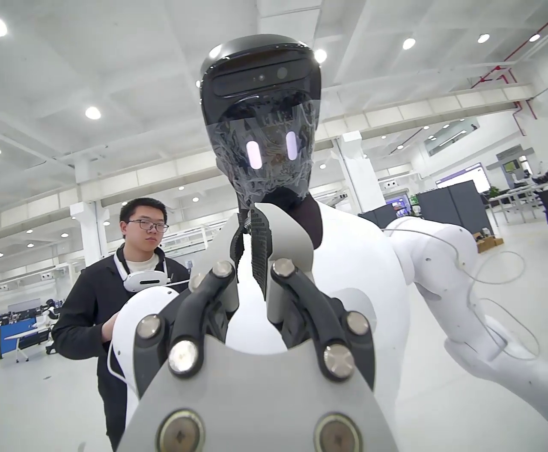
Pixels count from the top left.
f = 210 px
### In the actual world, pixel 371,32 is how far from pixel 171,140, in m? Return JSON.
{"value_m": 3.815}

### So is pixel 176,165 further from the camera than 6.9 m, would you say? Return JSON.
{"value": false}

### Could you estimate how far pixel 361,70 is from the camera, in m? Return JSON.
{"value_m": 3.436}

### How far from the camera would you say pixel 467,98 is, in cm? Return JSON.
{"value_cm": 420.6}

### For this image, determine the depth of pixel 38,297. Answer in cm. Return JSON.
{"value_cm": 497.4}

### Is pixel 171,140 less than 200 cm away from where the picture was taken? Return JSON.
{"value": false}

